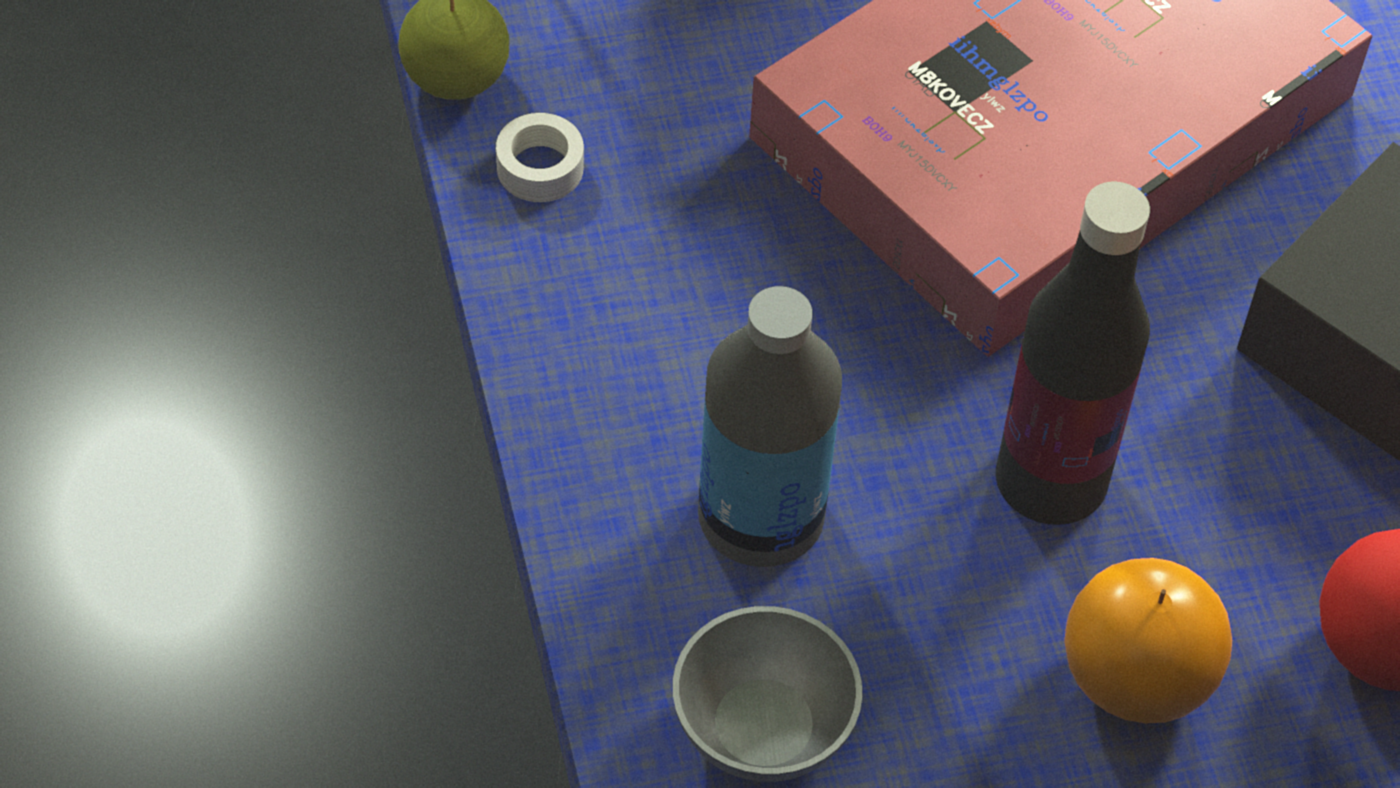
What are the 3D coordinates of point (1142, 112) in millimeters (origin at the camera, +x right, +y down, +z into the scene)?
(244, -155, 1641)

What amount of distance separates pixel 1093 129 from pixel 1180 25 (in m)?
0.095

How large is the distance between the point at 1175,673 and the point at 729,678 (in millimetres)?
221

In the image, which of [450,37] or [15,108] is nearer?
[450,37]

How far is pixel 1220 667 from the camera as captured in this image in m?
1.449

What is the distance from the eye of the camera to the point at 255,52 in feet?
8.876

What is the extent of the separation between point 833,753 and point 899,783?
5.0cm

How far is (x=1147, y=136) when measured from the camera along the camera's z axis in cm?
163.2

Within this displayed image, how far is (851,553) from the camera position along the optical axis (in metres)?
1.538

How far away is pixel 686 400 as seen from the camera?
5.212 ft

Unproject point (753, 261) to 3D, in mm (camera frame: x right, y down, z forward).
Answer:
(30, -73, 1642)

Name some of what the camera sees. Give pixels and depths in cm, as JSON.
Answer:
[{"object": "bottle", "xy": [1078, 367], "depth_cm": 143.7}]

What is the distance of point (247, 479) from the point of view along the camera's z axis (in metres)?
2.447

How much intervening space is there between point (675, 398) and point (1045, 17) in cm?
31.2

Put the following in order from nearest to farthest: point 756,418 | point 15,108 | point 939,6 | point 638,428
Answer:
1. point 756,418
2. point 638,428
3. point 939,6
4. point 15,108

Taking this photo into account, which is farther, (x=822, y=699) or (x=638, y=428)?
(x=638, y=428)

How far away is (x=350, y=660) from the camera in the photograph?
2.355 m

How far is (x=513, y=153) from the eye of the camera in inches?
65.82
